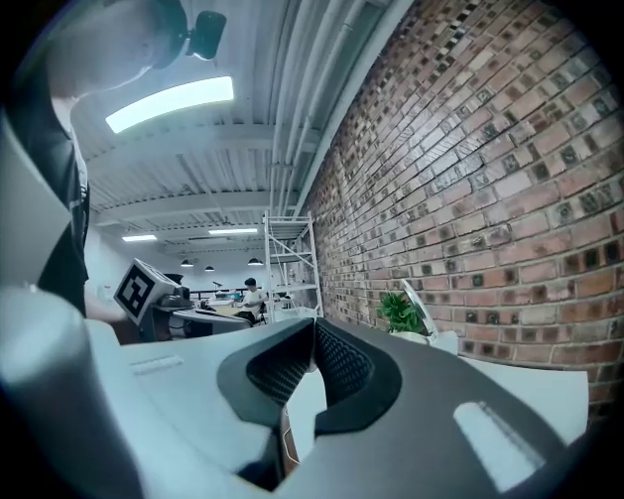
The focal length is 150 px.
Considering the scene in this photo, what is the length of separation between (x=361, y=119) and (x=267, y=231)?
1456 millimetres

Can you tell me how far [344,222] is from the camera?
45.99 inches

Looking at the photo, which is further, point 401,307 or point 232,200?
point 232,200

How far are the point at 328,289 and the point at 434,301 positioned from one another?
1171 mm

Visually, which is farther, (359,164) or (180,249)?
(180,249)

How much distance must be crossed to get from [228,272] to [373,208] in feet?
15.023

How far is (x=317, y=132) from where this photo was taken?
1.597m

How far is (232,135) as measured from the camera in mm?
1353

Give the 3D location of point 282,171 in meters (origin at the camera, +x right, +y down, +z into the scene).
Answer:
(-0.495, -1.293, 2.277)

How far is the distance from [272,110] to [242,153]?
2.799ft

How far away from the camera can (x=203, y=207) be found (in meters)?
2.646

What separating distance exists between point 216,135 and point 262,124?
56.1cm

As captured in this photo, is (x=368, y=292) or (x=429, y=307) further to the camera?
(x=368, y=292)

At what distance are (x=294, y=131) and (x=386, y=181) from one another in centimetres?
114.3

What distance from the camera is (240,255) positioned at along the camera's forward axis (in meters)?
4.360

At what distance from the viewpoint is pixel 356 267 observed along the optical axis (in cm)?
104.0

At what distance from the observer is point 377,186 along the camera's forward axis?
762 mm

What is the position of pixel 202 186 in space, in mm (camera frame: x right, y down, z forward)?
(-2131, -1225, 2415)

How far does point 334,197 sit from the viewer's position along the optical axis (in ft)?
4.262

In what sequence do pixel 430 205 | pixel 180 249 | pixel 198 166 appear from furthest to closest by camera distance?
pixel 180 249 > pixel 198 166 > pixel 430 205

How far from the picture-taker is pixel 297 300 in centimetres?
290.3

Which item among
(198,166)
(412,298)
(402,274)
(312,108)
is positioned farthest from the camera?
(198,166)

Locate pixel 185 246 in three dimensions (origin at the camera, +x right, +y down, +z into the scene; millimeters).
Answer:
(-4152, -77, 4062)
